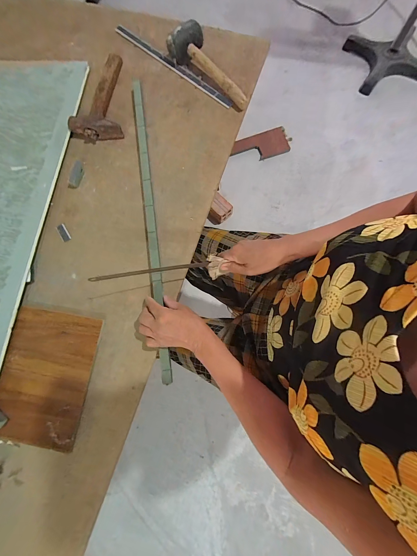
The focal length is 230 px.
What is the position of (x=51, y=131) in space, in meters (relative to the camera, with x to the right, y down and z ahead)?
(-0.361, -0.338, 0.526)

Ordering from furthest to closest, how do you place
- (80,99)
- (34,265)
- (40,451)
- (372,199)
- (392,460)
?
(372,199) > (80,99) > (34,265) > (40,451) > (392,460)

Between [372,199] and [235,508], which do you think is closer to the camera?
[235,508]

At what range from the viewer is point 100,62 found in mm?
601

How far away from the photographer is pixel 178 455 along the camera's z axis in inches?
34.00

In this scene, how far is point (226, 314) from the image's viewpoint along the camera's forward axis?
0.992m

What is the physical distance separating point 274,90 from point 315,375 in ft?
4.848

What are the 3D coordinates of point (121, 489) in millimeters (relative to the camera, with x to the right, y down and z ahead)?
(-324, 784, 847)

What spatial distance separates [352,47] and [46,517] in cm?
204.5

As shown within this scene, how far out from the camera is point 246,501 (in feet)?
2.703

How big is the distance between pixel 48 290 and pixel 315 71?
161.9 centimetres

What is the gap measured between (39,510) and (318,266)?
596 millimetres

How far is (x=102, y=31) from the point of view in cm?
61.0

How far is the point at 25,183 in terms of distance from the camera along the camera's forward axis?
0.496 meters

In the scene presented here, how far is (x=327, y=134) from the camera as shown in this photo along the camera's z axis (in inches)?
44.76

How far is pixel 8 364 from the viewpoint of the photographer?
0.426 metres

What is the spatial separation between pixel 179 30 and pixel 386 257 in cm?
66.4

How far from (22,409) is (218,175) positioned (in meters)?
0.598

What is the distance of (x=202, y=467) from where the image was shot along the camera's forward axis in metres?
0.859

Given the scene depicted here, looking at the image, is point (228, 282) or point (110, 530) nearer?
point (228, 282)

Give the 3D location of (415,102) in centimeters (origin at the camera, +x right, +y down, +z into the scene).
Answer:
(98.7, -83.6, 108.8)

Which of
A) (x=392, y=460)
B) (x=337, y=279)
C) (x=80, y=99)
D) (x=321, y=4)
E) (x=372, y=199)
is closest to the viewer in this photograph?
(x=392, y=460)

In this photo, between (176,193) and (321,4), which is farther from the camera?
(321,4)
